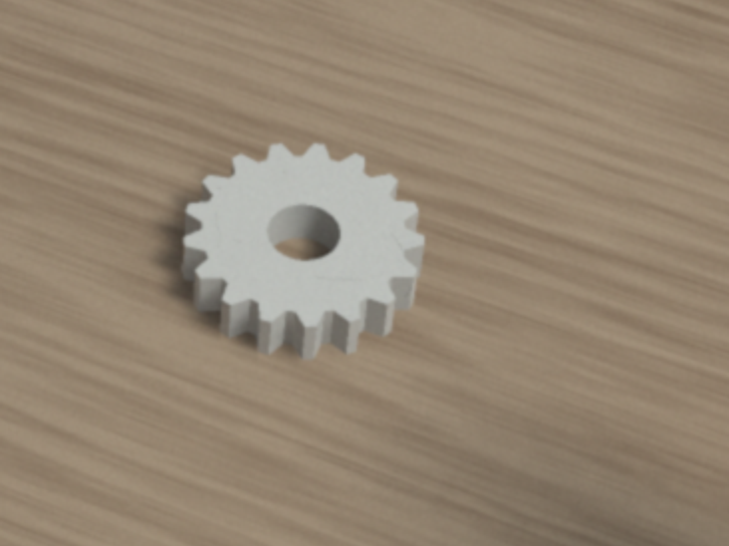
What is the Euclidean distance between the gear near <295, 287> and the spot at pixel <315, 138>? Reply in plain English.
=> Best guess: 4.2 centimetres.
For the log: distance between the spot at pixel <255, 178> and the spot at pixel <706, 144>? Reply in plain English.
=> 8.3 centimetres or so.
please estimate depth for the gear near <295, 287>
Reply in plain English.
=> Roughly 46.4 centimetres.
